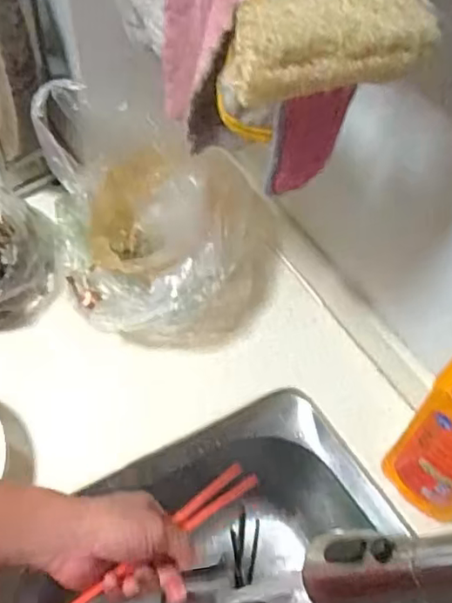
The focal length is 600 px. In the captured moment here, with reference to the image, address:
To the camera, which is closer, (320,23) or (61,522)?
(320,23)

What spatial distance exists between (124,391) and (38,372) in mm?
108

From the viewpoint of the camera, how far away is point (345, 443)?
659 mm

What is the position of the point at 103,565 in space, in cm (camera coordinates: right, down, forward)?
(-9.7, 20.8, 46.1)

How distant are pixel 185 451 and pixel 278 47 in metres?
0.444

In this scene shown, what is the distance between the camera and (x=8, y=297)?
667mm

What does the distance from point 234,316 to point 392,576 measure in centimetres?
46.9

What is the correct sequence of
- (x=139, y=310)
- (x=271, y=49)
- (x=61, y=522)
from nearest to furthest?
1. (x=271, y=49)
2. (x=61, y=522)
3. (x=139, y=310)

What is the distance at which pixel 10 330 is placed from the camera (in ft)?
2.329

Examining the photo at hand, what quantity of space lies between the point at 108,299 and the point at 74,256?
0.093 metres

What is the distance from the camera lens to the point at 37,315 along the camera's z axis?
2.387ft

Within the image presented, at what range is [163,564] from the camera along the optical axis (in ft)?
1.662

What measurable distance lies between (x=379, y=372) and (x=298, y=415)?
4.14 inches

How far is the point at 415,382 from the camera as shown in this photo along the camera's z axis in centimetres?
67.1

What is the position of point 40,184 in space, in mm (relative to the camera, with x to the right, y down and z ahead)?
(-264, -165, 857)

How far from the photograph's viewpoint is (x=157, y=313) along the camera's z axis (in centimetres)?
63.3

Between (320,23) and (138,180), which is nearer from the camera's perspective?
(320,23)

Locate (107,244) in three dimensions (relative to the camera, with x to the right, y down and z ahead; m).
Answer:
(-0.142, -0.068, 0.721)

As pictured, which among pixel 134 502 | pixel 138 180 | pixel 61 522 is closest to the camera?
pixel 61 522

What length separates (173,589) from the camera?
0.497 meters

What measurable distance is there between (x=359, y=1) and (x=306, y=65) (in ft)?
0.149

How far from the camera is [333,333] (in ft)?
2.345

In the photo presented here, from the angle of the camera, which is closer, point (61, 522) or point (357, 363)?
point (61, 522)
